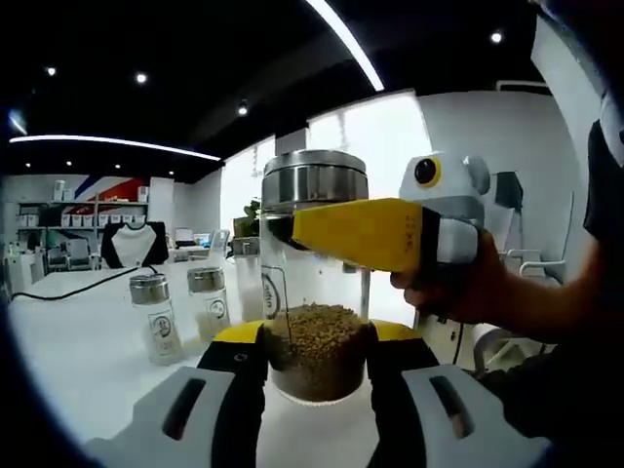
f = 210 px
Find the depth of point (308,197). A rough figure will do.
Answer: 7 cm from the camera.
which of point (174,201) and the seasoning bottle located at (314,282) does the camera see from farther away
Answer: That's point (174,201).
Work out how much farther point (214,164) lies from the camera than point (287,321) does. A rough figure will do.
Answer: Roughly 412 cm farther from the camera.
Depth estimate for point (331,120), please. A rough figure will do.
Answer: Roughly 267 cm from the viewpoint.
